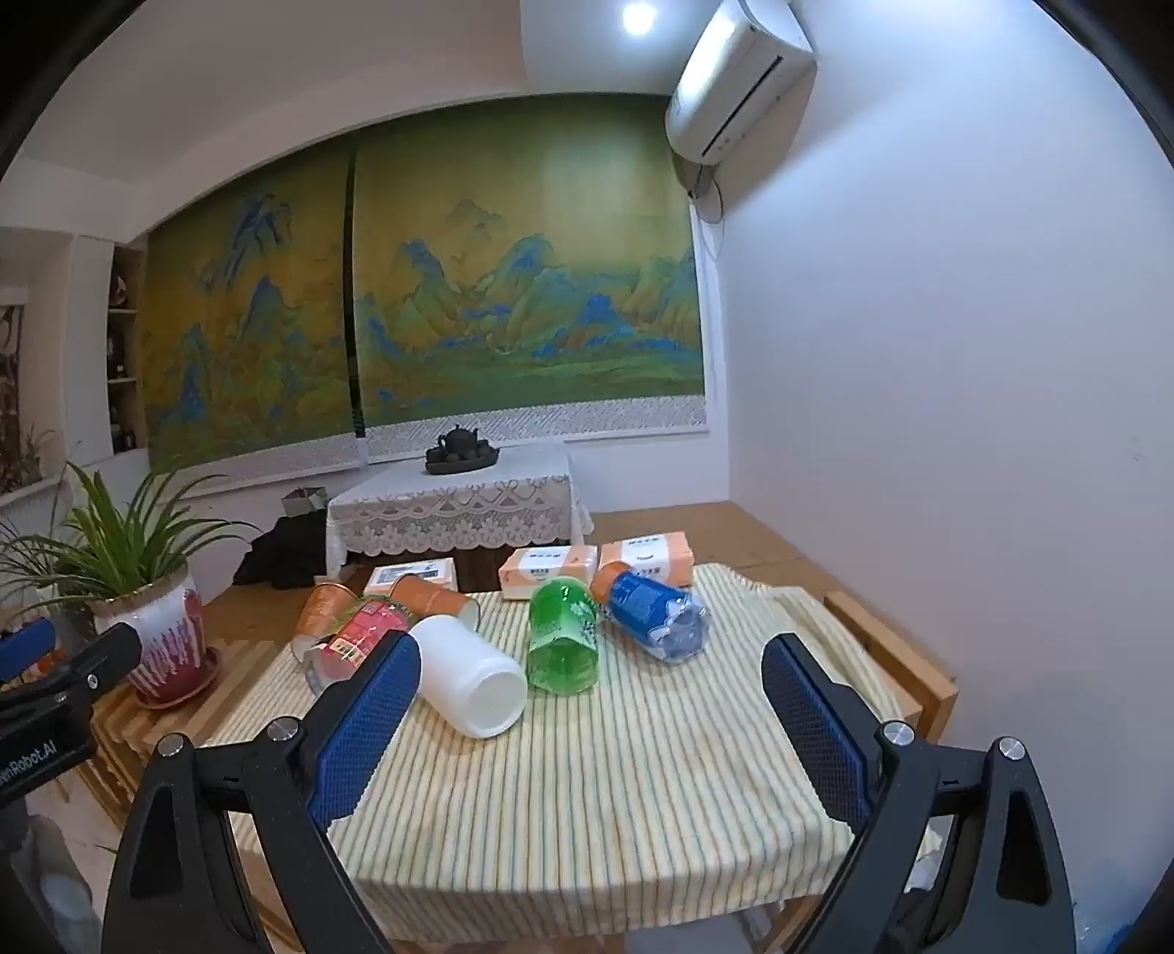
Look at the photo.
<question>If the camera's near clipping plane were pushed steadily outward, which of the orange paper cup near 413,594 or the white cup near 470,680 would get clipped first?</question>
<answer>the white cup</answer>
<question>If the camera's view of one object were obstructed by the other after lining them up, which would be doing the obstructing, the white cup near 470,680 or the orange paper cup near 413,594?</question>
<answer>the white cup</answer>
